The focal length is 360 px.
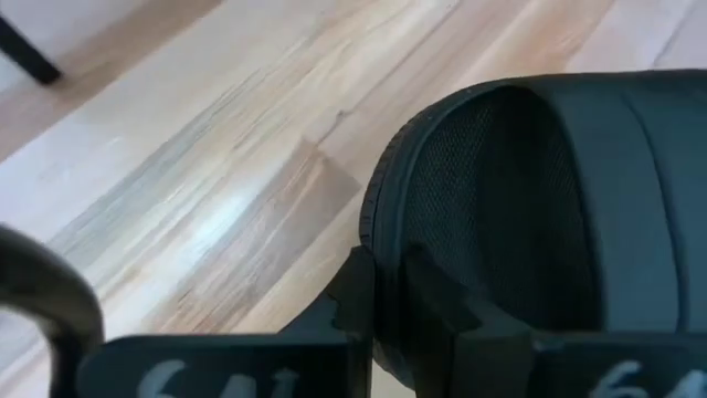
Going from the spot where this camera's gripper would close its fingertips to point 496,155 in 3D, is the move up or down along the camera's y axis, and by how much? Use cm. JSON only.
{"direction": "up", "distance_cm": 3.6}

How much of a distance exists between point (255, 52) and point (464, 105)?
13.6cm

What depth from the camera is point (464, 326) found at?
0.198ft

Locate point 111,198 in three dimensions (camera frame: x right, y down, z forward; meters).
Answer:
(-0.118, -0.002, 0.171)

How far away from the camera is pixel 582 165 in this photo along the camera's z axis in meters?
0.105

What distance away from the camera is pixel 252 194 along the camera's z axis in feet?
0.593

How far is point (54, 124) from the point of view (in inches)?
6.94

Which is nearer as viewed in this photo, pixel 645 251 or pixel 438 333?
pixel 438 333

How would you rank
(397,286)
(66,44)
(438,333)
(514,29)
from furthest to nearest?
(514,29) > (66,44) > (397,286) > (438,333)

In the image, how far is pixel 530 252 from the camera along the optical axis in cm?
12.1

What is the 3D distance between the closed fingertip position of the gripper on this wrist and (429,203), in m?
0.025

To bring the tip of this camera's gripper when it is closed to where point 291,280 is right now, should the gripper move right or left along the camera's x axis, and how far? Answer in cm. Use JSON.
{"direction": "left", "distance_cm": 4.1}

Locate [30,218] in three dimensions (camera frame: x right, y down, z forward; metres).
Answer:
(-0.150, 0.007, 0.163)

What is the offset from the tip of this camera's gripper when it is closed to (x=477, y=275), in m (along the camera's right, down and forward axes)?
(0.031, 0.006, 0.012)

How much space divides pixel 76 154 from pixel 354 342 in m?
0.199

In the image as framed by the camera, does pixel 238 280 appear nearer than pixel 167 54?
Yes

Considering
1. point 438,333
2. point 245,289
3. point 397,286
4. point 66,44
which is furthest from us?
point 66,44

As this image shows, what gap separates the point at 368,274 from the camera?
0.085 meters

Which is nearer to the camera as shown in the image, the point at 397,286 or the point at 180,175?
the point at 397,286

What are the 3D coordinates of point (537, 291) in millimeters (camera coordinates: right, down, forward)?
(60, 29, 118)

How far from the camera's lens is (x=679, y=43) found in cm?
24.9

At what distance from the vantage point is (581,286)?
10.7cm

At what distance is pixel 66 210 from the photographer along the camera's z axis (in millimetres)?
167

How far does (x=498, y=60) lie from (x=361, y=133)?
10.4 cm

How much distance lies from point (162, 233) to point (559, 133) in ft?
0.560

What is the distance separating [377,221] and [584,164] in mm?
64

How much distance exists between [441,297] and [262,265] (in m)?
0.118
